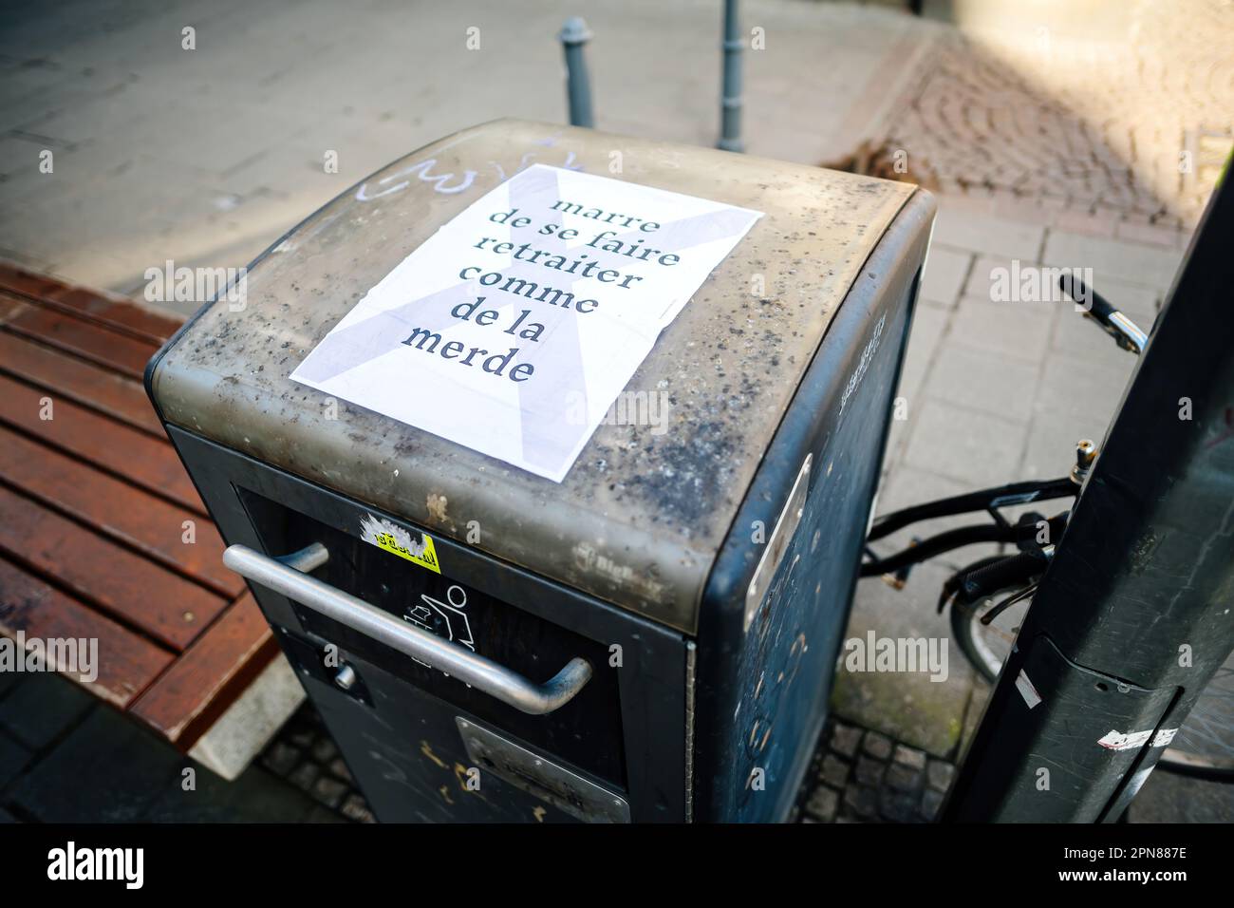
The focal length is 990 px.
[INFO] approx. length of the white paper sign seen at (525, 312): 491 millimeters
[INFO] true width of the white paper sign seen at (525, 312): 271 millimeters
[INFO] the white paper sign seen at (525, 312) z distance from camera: 1032 millimeters
